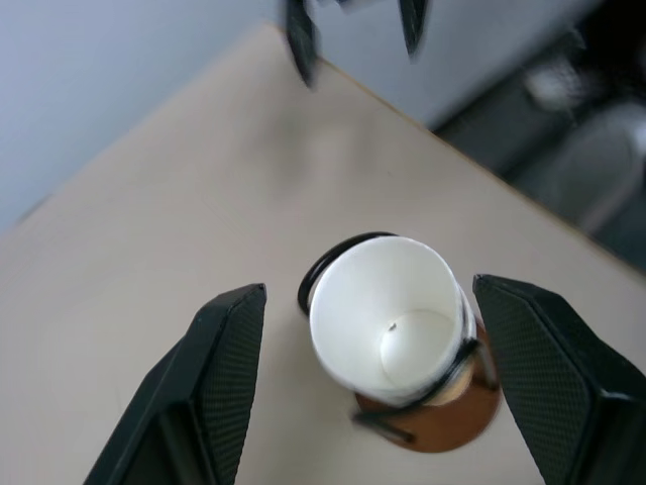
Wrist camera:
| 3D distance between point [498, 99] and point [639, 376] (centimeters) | 103 |
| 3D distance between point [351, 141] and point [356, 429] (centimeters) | 25 |
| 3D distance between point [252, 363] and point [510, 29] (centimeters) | 105 |
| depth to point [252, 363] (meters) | 0.09 |
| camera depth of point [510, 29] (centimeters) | 89 |
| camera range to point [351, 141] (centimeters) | 38 |
